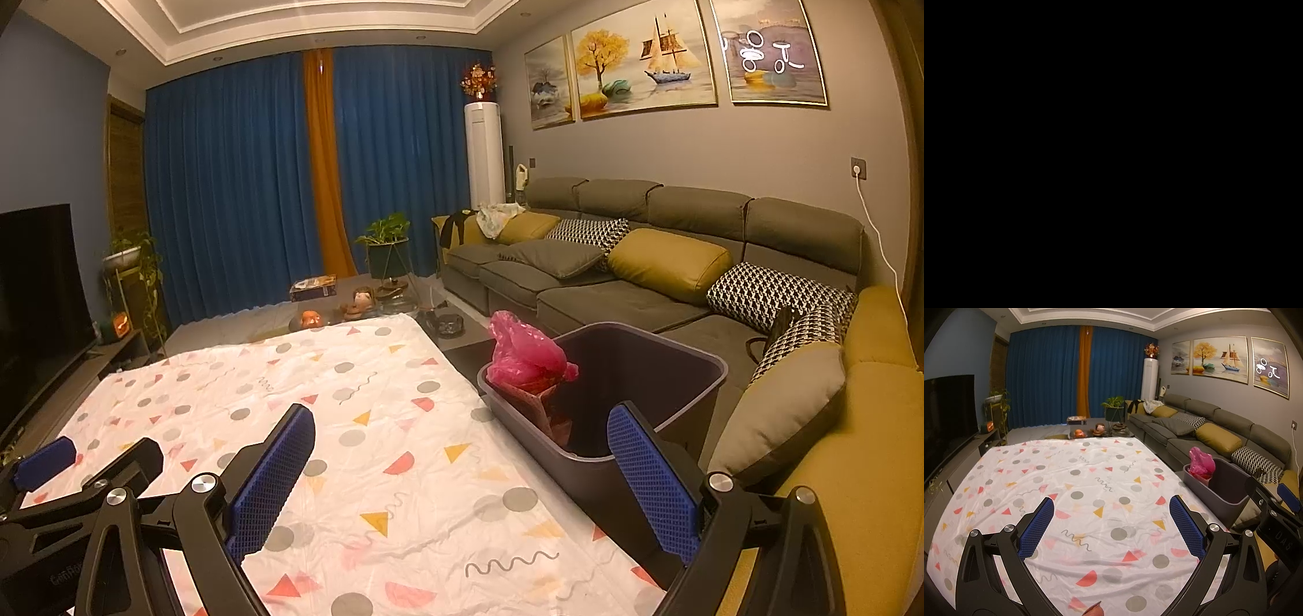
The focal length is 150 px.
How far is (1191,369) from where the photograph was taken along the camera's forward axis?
2.037 metres

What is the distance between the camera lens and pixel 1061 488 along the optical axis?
1.183ft

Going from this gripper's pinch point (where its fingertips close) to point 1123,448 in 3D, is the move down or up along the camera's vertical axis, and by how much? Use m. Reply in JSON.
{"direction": "up", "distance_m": 0.080}

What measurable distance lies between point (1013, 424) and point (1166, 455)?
3.229 meters

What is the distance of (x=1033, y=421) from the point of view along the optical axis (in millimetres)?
2878

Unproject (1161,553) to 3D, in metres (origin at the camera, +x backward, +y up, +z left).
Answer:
(-0.215, -0.176, -0.091)

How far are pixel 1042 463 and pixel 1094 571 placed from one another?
38.9 cm

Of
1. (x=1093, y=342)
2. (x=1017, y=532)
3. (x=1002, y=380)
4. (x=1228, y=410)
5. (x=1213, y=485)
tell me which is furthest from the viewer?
(x=1093, y=342)

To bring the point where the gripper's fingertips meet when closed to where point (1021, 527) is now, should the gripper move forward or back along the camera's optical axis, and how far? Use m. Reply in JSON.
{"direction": "back", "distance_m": 0.063}

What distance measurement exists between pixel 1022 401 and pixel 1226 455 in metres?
3.745

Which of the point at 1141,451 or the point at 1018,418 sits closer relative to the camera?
the point at 1141,451

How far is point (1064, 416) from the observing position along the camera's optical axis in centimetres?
304.6

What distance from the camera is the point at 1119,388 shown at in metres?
3.107

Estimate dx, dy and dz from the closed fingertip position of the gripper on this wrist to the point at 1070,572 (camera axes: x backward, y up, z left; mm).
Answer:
(-45, -149, 67)

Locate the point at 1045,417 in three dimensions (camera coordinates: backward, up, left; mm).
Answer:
(-2925, 949, 1476)

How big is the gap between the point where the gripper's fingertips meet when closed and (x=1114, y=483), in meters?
0.273

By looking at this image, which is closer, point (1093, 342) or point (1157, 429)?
point (1157, 429)

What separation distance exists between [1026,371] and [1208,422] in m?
3.581

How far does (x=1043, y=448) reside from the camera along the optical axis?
55.9 centimetres

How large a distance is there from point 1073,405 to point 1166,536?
126.52 inches

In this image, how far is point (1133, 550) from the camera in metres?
0.223

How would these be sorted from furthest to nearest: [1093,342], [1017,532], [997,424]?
[1093,342] > [997,424] > [1017,532]

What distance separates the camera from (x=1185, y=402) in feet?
7.144

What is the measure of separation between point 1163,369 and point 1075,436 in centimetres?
293.4

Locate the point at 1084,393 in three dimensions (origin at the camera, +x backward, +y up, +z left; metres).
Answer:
(-2.931, 1.437, 0.591)

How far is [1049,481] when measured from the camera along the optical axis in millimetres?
384

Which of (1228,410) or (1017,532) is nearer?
(1017,532)
